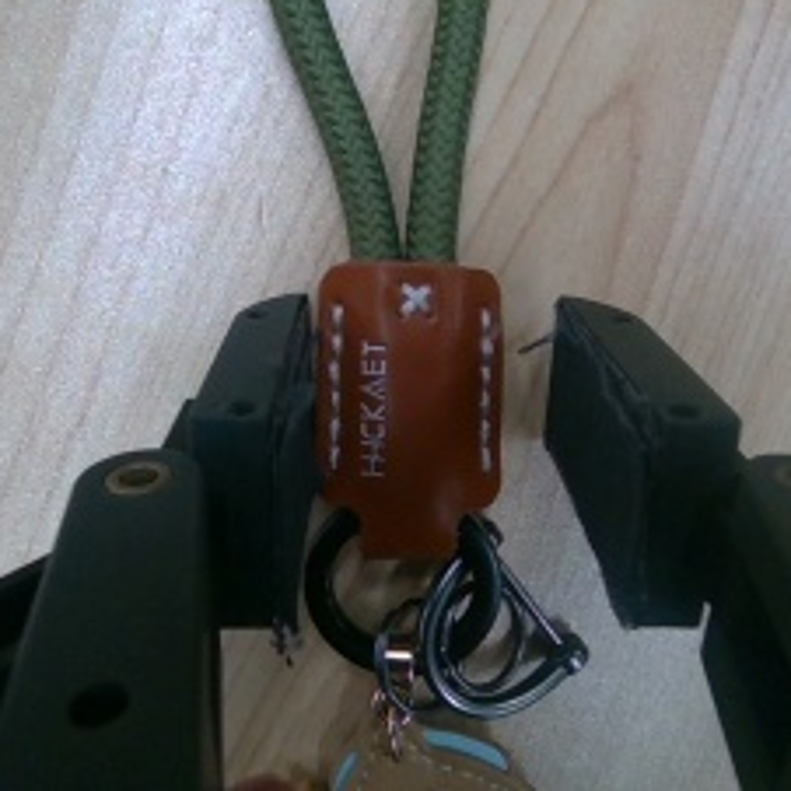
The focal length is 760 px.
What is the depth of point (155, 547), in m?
0.064
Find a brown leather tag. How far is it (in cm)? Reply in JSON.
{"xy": [407, 313], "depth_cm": 9.0}
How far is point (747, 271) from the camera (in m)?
0.117
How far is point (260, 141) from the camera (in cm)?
11.0
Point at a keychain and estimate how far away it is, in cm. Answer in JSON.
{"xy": [407, 407], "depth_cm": 9.1}
